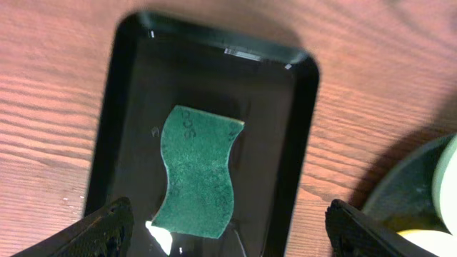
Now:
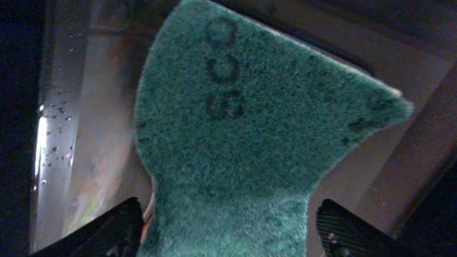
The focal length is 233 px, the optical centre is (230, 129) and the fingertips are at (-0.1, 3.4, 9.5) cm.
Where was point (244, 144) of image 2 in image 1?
[197, 145]
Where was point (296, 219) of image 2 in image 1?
[225, 175]
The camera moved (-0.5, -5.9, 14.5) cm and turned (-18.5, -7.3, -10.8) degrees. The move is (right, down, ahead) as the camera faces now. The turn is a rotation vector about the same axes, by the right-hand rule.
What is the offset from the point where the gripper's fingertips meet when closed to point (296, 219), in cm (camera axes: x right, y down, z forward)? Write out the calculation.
In image 1: (225, 175)
Lens distortion: small
Corrected for the turn = (225, 175) rotated by (18.5, 7.3, 10.8) degrees = (253, 100)
Disparity in y = 100 - 219 = -119 px
Pixels from centre = 100 - 129 = -29 px
Depth = (focal length * move down - pixels from centre * move ahead) / disparity = (233 * (-5.9) - (-29) * 14.5) / (-119) = (-1374.7 - (-420.5)) / (-119) = -954.2 / (-119) = 8.0 cm
Right of the camera = (x - centre x) * depth / focal length = (296 - 230) * 8.0 / 233 = 2.3 cm
Down from the camera = (y - centre y) * depth / focal length = (219 - 129) * 8.0 / 233 = 3.1 cm
Offset = (right, down, depth) - fingertips = (2.3, 3.1, 8.0) - (-0.1, 3.4, 9.5) = (2.4, -0.3, -1.5) cm
Between the fingers? maybe
